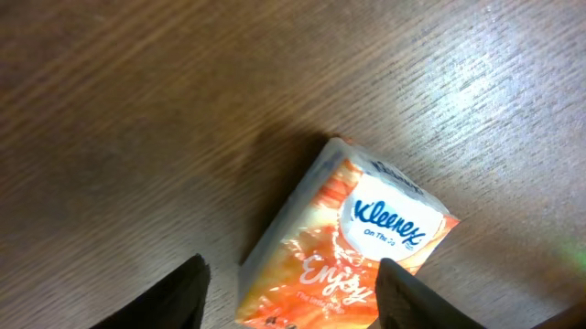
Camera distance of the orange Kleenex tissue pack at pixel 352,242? 10.0 cm
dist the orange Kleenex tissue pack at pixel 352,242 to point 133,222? 8.2 cm
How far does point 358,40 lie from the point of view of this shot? 10.0 cm
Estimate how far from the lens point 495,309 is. 17.6 cm
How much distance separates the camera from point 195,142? 10.4 cm
